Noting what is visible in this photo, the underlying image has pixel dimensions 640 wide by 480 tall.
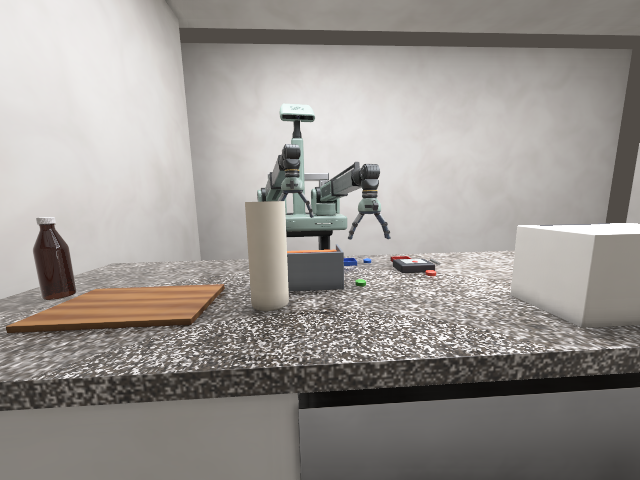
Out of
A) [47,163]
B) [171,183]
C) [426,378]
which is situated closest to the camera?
[426,378]

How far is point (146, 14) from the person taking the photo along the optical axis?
167.5 cm

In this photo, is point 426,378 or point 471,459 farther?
point 471,459

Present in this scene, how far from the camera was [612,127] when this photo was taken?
2.817 m

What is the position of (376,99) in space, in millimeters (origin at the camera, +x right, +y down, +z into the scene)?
(591, -1470, 2628)

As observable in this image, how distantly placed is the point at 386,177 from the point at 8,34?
8.580ft

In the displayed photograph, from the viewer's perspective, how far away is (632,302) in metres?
0.475

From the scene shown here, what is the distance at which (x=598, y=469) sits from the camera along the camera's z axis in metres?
0.487

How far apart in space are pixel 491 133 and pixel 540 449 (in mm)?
3125

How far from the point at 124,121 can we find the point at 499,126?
11.130 feet

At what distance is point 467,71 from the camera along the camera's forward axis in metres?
2.637

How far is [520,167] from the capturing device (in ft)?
9.270

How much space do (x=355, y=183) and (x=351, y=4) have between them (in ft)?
6.144

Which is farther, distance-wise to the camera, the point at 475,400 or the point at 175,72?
the point at 175,72

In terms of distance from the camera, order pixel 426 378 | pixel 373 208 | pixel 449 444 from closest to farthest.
pixel 426 378, pixel 449 444, pixel 373 208

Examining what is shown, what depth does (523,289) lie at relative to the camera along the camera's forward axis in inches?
23.77

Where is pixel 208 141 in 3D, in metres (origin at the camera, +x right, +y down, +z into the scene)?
(-1.152, -1.018, 2.595)

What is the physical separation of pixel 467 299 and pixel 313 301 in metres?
0.383

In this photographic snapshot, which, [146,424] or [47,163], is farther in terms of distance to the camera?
[47,163]

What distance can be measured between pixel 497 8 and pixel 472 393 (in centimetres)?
294.3

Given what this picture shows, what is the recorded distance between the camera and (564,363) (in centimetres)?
41.1

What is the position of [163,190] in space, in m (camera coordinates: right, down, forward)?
(-1.133, -0.358, 1.817)

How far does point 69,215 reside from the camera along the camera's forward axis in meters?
1.089
